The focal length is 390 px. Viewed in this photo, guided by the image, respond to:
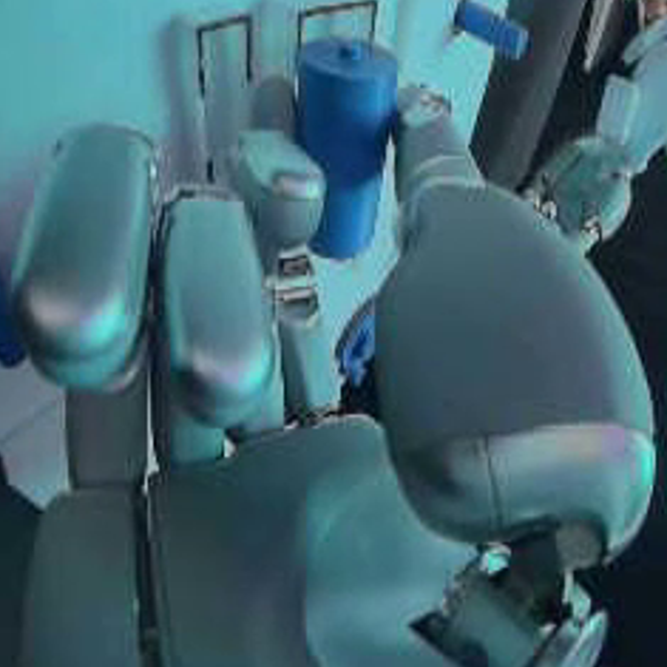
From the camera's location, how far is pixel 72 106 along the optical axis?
85 mm

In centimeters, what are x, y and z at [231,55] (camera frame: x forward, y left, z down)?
(10.4, 3.3, -6.9)

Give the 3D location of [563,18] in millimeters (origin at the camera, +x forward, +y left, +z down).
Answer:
(400, -335, -339)

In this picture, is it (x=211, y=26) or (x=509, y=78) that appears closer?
(x=211, y=26)

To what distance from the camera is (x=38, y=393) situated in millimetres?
130

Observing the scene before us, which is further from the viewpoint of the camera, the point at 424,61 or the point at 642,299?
the point at 642,299

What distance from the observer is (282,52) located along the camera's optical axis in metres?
0.113

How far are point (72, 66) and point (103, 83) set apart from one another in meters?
0.011

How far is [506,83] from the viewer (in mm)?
339

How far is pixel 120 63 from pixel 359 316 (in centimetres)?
26.2

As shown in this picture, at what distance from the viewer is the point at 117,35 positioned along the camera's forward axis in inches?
3.25

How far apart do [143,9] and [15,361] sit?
95 millimetres

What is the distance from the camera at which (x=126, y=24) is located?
82 millimetres

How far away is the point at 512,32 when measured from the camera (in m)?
0.169

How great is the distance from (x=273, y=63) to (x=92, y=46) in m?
0.060

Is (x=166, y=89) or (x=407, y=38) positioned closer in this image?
(x=166, y=89)

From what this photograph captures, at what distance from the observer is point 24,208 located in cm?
8.9
